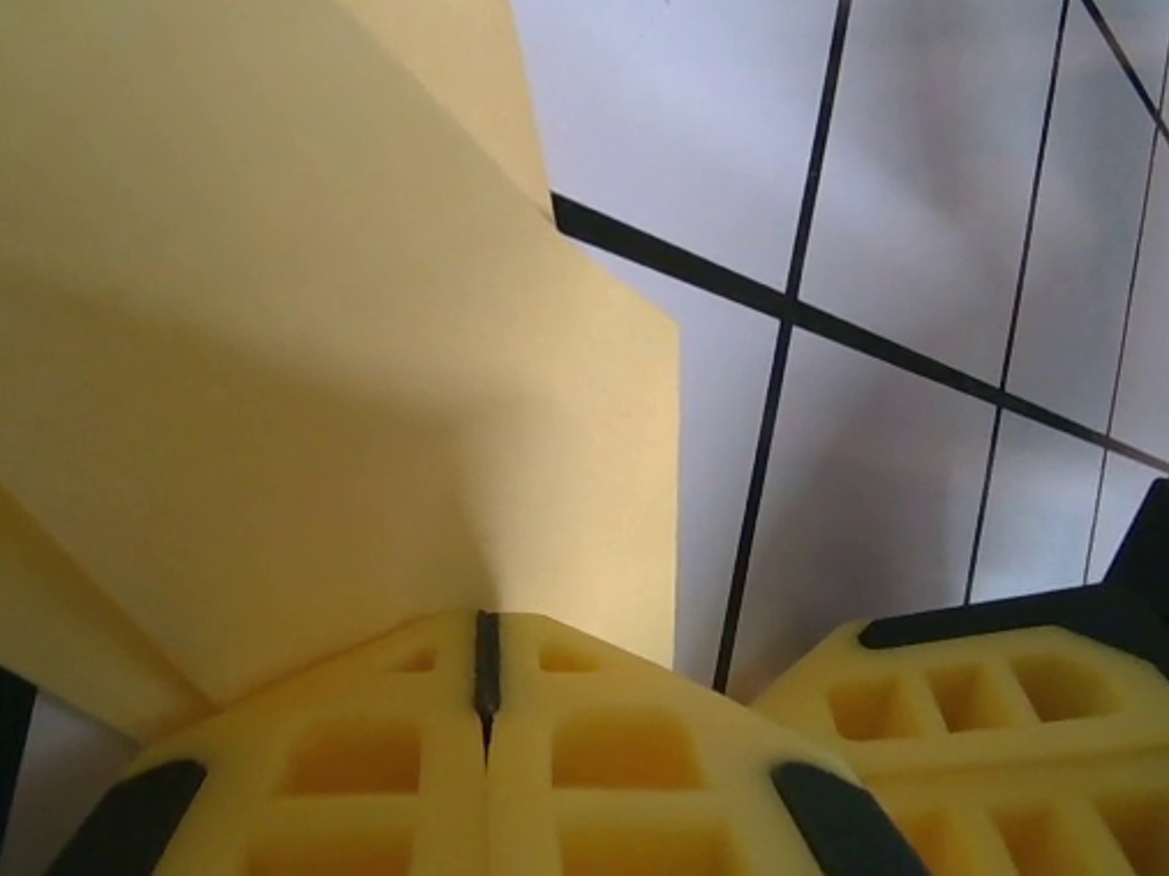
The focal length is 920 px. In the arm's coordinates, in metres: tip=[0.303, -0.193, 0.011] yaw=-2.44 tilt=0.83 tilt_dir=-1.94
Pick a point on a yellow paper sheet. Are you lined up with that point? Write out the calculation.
Yellow paper sheet: pixel (209, 273)
Spot straight below the gripper: (461, 647)
Offset right in the picture ≈ -0.028 m
Offset up in the picture ≈ 0.040 m
Picture right, in the arm's axes = (cos(yaw), sin(yaw)) = (cos(-2.44), sin(-2.44)) = (-0.764, -0.645)
Picture up, in the arm's axes = (-sin(yaw), cos(yaw)) = (0.645, -0.764)
Move = offset right × picture right + offset up × picture up = -0.028 × (-0.764, -0.645) + 0.040 × (0.645, -0.764) = (0.047, -0.013) m
Target = tip + move = (0.303, -0.193) + (0.047, -0.013) = (0.350, -0.206) m
Distance to move = √(0.047² + (-0.013)²) = 0.049 m
Lined up (within 0.02 m)? 0.049 ≥ 0.02, so no
